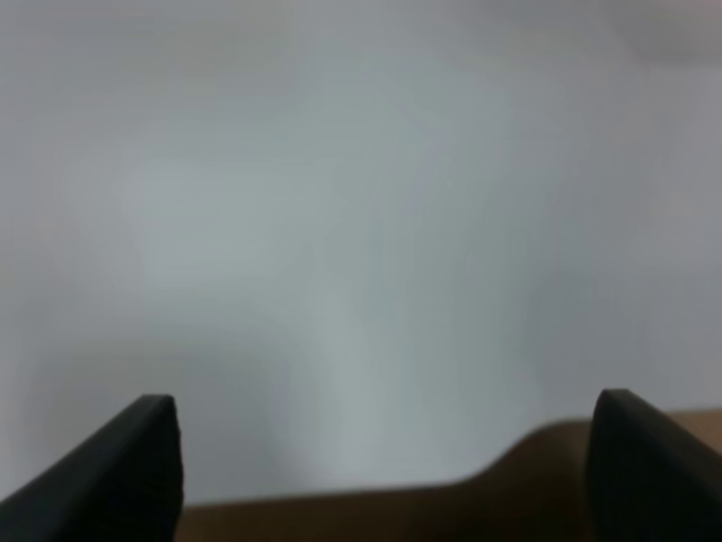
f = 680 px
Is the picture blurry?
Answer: Yes, the picture is blurry.
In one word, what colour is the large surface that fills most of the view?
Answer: Grey
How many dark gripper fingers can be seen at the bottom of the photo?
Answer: There are two dark gripper fingers.
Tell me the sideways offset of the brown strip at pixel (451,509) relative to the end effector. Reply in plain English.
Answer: For the fingers to line up with the brown strip at pixel (451,509), the hand should shift 1.5in right.
